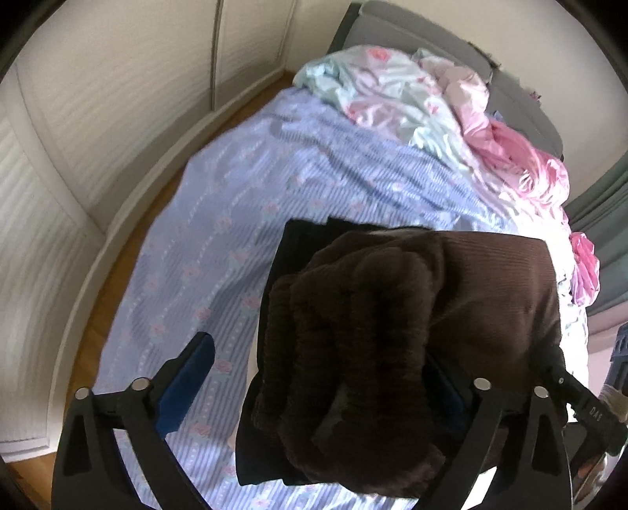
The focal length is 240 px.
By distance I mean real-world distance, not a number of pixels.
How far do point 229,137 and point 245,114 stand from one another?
40.88 inches

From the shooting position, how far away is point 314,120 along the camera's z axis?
467 mm

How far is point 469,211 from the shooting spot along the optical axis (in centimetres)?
43.7

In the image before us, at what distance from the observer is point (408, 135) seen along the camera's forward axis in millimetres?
486

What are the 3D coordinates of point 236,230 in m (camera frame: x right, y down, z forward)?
(-0.100, -0.048, 0.311)

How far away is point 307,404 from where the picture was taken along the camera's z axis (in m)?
0.084

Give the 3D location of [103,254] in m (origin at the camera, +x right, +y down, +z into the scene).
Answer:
(-0.746, -0.044, 0.629)

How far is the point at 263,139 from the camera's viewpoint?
15.48 inches

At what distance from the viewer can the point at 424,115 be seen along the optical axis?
0.512 meters

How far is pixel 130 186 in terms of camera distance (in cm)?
70.6

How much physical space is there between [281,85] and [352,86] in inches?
48.40

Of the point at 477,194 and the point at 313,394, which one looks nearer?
the point at 313,394

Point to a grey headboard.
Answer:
[412,31]

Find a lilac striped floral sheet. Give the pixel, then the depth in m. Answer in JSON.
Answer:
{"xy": [274, 176], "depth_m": 0.358}

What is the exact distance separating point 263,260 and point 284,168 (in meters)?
0.167

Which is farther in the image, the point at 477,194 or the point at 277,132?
the point at 477,194

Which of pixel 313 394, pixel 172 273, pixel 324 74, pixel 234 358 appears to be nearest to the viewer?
pixel 313 394

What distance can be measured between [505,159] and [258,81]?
1513 millimetres

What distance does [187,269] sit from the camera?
0.282 meters
